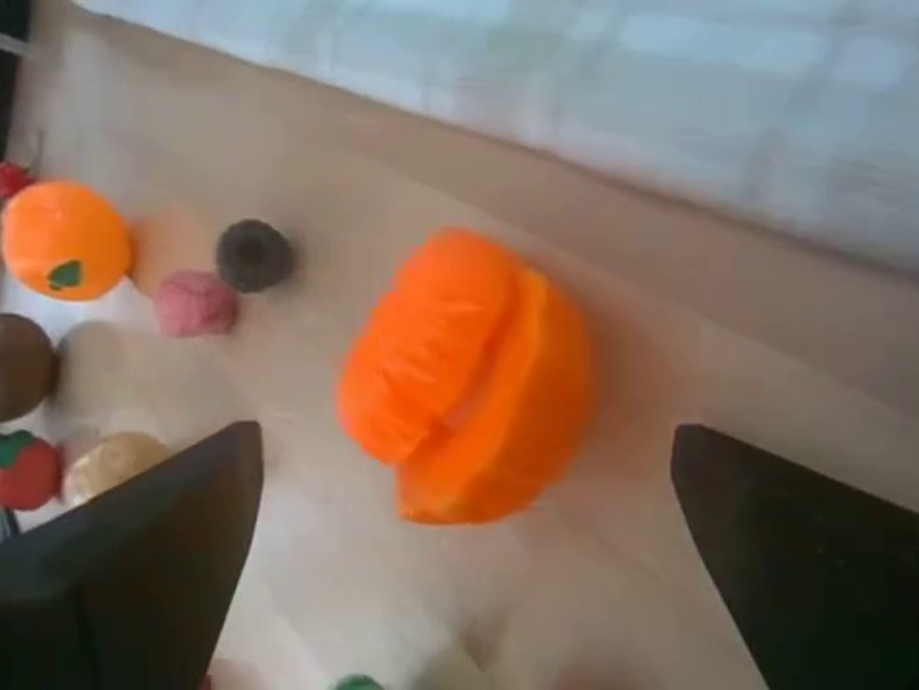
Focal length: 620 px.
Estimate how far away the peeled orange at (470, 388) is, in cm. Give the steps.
True span ≈ 4.9 cm
Edge pixels: (397, 496), (548, 276)
Span in the image = √((548 - 397)² + (496 - 276)²) = 267 px
Distance = focal length × true span / span in the image = 620 × 4.9 / 267 = 11.4 cm
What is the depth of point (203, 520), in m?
0.077
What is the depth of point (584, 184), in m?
0.133
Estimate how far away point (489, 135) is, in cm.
14.9
